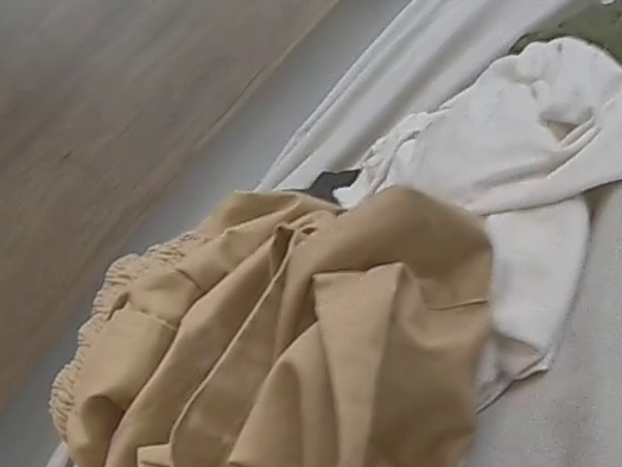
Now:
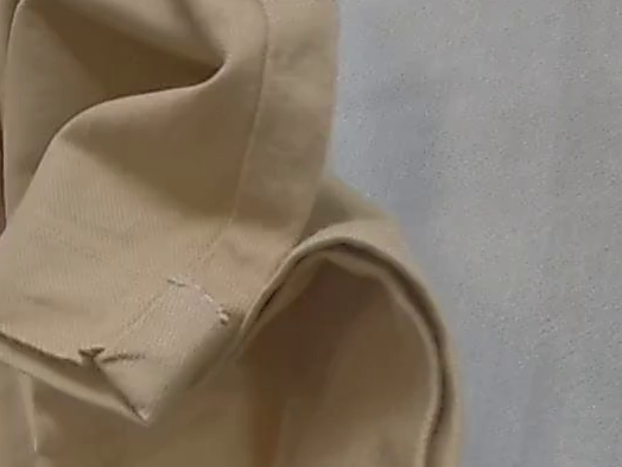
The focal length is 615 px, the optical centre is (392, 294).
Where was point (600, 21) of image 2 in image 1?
out of view
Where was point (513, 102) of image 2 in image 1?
out of view
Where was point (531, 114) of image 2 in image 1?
out of view
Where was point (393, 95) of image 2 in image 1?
out of view
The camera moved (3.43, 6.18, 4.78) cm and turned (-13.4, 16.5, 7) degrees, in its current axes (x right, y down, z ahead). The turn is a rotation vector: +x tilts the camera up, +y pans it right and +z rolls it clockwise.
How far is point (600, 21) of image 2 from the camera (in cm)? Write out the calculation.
In image 1: out of view, so can't triangulate
Depth by eye ~ 13.5 cm
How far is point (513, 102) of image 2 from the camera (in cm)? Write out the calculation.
In image 1: out of view, so can't triangulate
Depth by eye ~ 14.0 cm
